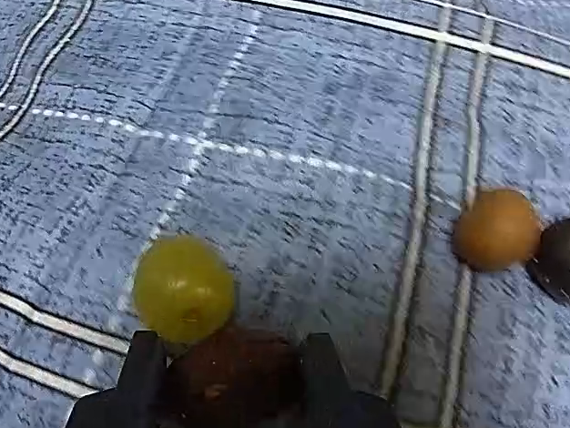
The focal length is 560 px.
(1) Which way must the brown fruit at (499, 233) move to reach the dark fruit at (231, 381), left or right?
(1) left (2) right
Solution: 1
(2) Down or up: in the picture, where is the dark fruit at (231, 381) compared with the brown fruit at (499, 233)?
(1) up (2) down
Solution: 2
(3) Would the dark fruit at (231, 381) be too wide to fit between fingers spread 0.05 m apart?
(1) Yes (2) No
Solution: 2
